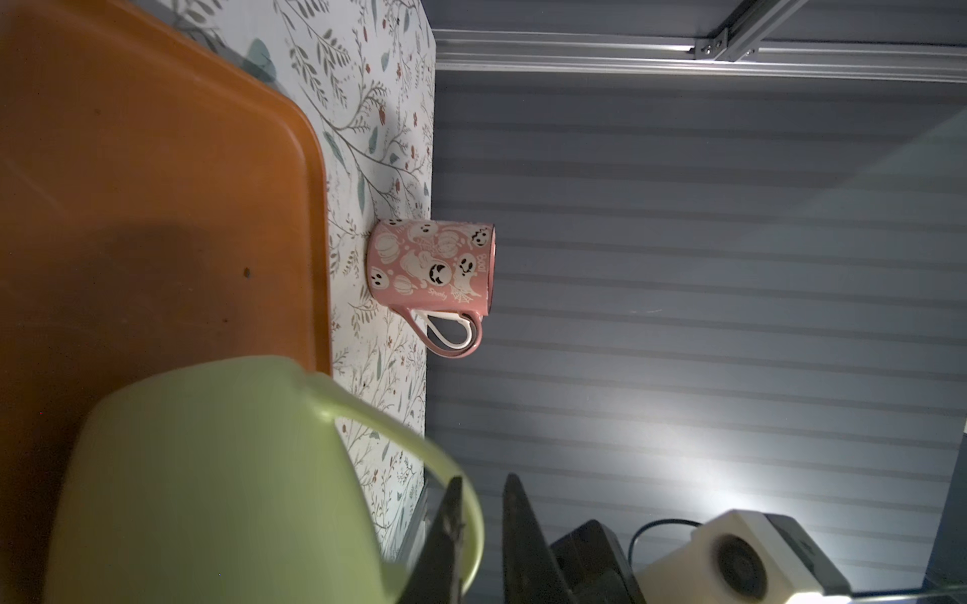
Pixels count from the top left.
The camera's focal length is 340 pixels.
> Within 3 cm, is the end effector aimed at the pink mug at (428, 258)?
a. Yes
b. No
b
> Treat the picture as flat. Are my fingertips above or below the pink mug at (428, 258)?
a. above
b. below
b
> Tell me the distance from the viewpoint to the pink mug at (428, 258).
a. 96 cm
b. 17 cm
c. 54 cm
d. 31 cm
d
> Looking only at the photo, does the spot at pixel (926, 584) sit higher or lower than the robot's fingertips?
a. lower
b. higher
a
